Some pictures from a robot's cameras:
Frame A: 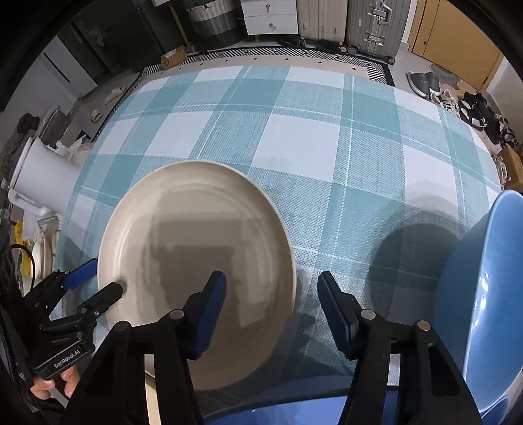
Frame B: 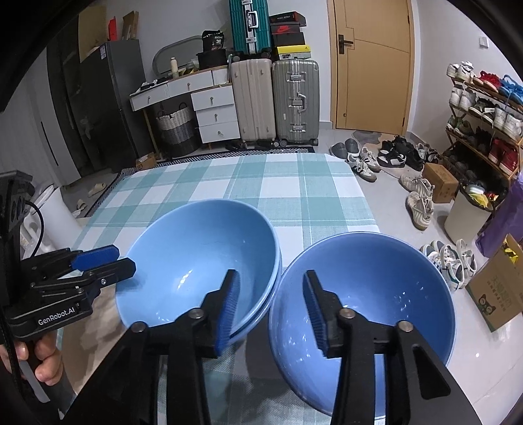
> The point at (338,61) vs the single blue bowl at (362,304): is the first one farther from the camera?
Yes
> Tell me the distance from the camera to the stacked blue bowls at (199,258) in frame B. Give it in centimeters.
Approx. 25.0 cm
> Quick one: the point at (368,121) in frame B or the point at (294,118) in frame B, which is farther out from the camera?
The point at (368,121) in frame B
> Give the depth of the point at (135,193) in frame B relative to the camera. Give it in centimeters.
Approx. 48.8 cm
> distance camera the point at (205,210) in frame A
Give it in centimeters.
Approx. 17.8 cm
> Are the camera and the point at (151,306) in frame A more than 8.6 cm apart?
Yes
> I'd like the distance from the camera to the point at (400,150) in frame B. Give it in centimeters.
Approx. 145.2 cm
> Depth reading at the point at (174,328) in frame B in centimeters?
Approx. 6.3 cm
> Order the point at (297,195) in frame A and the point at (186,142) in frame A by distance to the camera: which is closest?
The point at (297,195) in frame A
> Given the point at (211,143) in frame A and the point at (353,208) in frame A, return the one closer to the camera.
The point at (353,208) in frame A
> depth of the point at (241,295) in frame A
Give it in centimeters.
Approx. 15.9 cm
